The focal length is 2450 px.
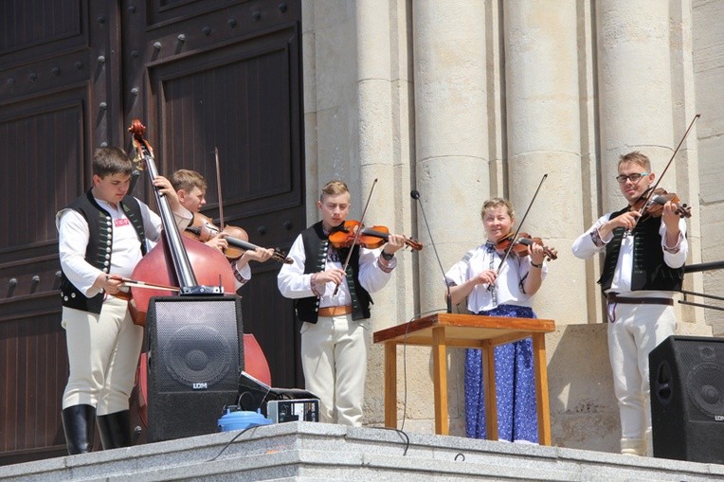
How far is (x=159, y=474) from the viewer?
8.33 metres

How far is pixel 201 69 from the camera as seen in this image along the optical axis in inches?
584

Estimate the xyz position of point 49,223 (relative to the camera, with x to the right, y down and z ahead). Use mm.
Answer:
(-1988, -109, 15569)

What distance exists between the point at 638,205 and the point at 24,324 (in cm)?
544

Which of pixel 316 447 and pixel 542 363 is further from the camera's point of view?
pixel 542 363

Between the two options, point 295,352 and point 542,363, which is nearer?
point 542,363

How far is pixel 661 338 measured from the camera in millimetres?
11150

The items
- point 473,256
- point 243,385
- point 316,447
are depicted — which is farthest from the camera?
point 473,256

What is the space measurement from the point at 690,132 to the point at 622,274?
140 centimetres

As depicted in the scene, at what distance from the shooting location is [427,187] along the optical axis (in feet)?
41.1

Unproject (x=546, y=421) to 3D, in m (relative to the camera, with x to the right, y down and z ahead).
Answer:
(0.82, 0.80, 10.86)

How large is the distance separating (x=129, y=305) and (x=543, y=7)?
3103 mm

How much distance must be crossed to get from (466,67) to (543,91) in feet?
1.46

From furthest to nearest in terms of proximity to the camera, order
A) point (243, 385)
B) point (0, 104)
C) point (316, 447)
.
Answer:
1. point (0, 104)
2. point (243, 385)
3. point (316, 447)

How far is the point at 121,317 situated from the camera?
35.2 ft

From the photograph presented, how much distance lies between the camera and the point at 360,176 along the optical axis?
12.8m

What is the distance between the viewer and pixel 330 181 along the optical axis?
12.8m

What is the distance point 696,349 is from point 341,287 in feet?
7.05

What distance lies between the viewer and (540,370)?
10865mm

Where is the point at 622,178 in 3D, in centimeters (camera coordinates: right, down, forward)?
(121, -29, 1138)

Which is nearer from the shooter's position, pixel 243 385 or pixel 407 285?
pixel 243 385

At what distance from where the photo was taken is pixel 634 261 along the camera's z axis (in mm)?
11315

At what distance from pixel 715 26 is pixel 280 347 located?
3042 mm
